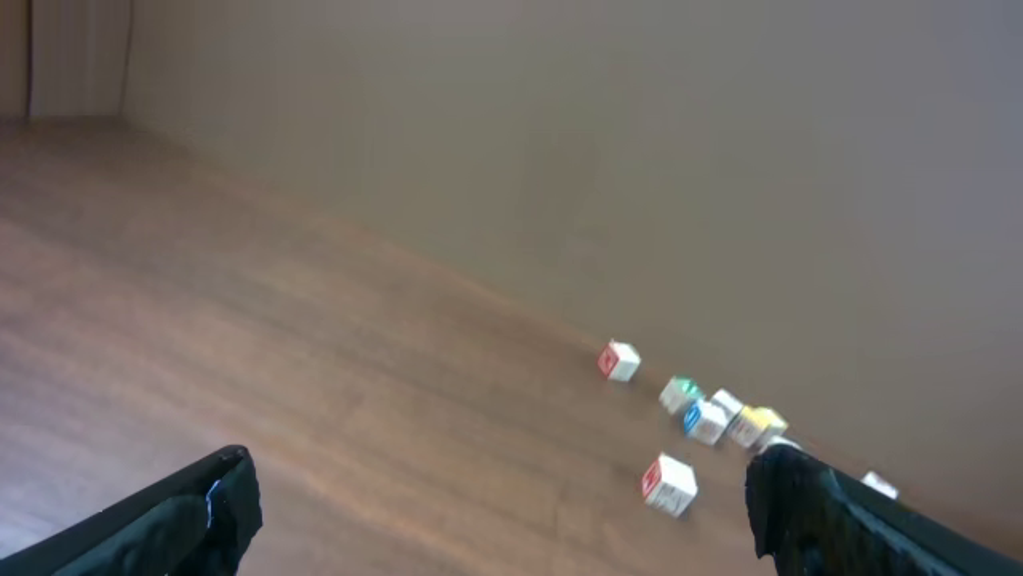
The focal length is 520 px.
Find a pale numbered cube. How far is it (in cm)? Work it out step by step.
Position in the image: (705, 423)
Endpoints: (687, 414), (725, 430)
Apparent size = sqrt((725 - 687)^2 + (430 - 414)^2) = 41 px
True size: about 4.1 cm
Distance from the camera = focal length * true size / apparent size = 520 * 4.1 / 41 = 52.0 cm
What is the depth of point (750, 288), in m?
0.614
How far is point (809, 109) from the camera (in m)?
0.536
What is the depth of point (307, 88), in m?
0.599
